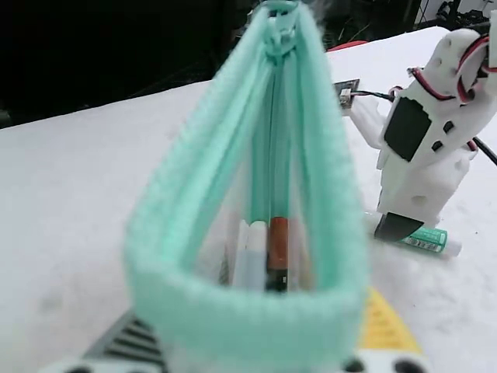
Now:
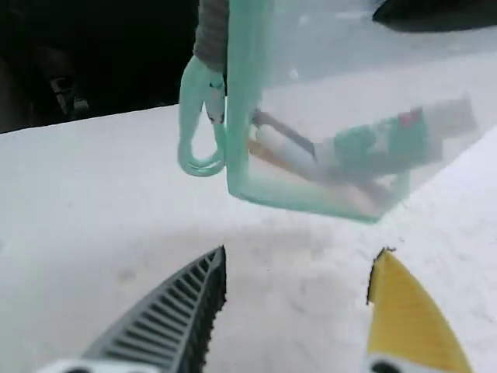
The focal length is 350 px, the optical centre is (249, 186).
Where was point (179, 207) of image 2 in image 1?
[113, 221]
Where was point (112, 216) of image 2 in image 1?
[32, 239]
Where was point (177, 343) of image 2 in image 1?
on the gripper
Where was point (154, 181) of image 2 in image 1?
[82, 194]
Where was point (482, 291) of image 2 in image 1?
[438, 274]
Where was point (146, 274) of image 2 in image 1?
[75, 303]
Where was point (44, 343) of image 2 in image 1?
out of view
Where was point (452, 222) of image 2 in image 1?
hidden
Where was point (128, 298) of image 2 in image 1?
[55, 333]
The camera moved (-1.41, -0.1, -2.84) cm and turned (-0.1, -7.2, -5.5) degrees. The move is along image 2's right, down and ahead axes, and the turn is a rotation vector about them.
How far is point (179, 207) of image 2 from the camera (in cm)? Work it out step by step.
Same point in image 1: (113, 221)
Lens distortion: small
Without the rotation = (113, 221) rotated by (0.1, 7.2, 5.5) degrees = (159, 208)
Disparity in x = 159 − 179 = -20 px
Pixels from centre = 159 − 249 = -90 px
Depth = (focal length × move right − pixels from centre × move ahead) / disparity = (350 × (-1.41) − (-90) × (-2.84)) / (-20) = (-493.5 − 255.6) / (-20) = -749.1 / (-20) = 37.5 cm
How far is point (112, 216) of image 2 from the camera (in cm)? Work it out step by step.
Same point in image 1: (32, 239)
Lens distortion: small
Without the rotation = (32, 239) rotated by (0.1, 7.2, 5.5) degrees = (85, 217)
Disparity in x = 85 − 112 = -27 px
Pixels from centre = 85 − 249 = -164 px
Depth = (focal length × move right − pixels from centre × move ahead) / disparity = (350 × (-1.41) − (-164) × (-2.84)) / (-27) = (-493.5 − 465.76) / (-27) = -959.26 / (-27) = 35.5 cm
